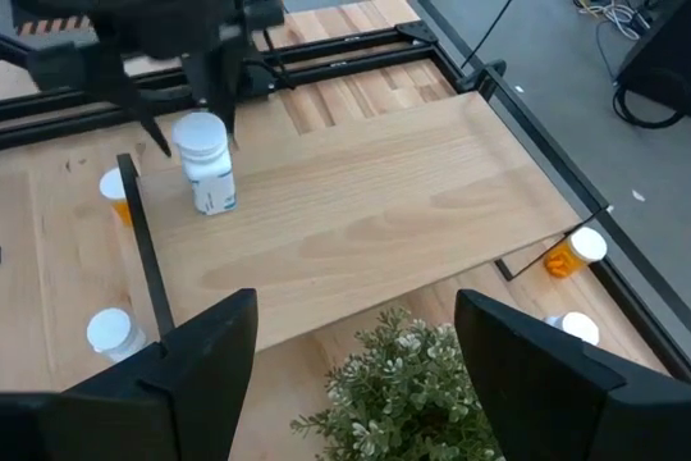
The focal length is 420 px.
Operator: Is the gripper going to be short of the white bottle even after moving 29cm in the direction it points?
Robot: no
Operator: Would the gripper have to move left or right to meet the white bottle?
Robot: left
